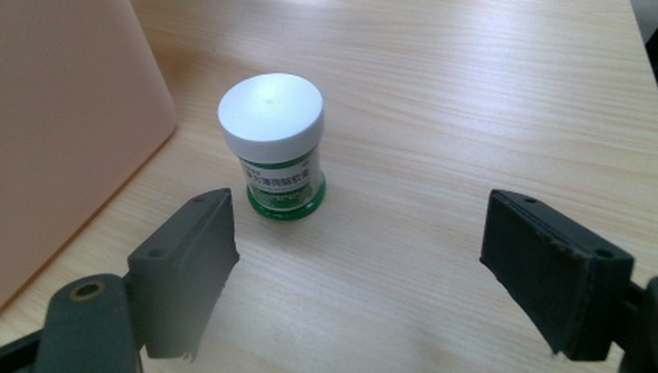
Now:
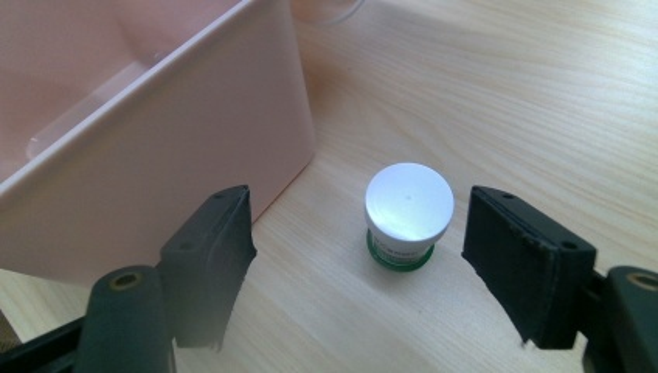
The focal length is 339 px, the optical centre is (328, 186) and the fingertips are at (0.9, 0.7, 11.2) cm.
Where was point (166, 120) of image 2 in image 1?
out of view
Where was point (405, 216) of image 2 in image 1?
[266, 119]
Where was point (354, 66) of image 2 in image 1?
[216, 46]
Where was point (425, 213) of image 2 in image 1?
[291, 112]
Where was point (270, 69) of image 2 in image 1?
out of view
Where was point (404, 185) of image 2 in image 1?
[263, 93]
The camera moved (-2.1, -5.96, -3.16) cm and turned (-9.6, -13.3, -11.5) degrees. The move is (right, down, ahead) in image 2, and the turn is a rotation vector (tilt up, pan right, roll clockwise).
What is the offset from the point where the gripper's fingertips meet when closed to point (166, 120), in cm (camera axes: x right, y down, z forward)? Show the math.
Match in image 1: out of view, so can't triangulate
Depth by eye ~ 11.8 cm
Right of the camera = (x - centre x) * depth / focal length = (166 - 328) * 11.8 / 339 = -5.6 cm
Down from the camera = (y - centre y) * depth / focal length = (120 - 186) * 11.8 / 339 = -2.3 cm
From the fingertips = (right, down, depth) - fingertips = (-5.6, -2.3, 11.8) - (0.9, 0.7, 11.2) = (-6.5, -3.0, 0.6) cm
Would the fingertips close on that exact spot? no
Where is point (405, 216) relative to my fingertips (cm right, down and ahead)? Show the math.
Match in image 1: (266, 119)
Lens distortion: small
With the camera's turn undone = (266, 119) rotated by (9.6, 13.3, 11.5) degrees = (365, 55)
Disparity in y = 55 - 216 = -161 px
Pixels from centre = 55 - 186 = -131 px
Depth = (focal length * move down - pixels from centre * move ahead) / disparity = (339 * (-5.96) - (-131) * (-3.16)) / (-161) = (-2020.44 - 413.96) / (-161) = -2434.4 / (-161) = 15.1 cm
Right of the camera = (x - centre x) * depth / focal length = (405 - 328) * 15.1 / 339 = 3.4 cm
Down from the camera = (y - centre y) * depth / focal length = (216 - 186) * 15.1 / 339 = 1.3 cm
From the fingertips = (right, down, depth) - fingertips = (3.4, 1.3, 15.1) - (0.9, 0.7, 11.2) = (2.5, 0.6, 3.9) cm
Would the fingertips close on that exact spot? no
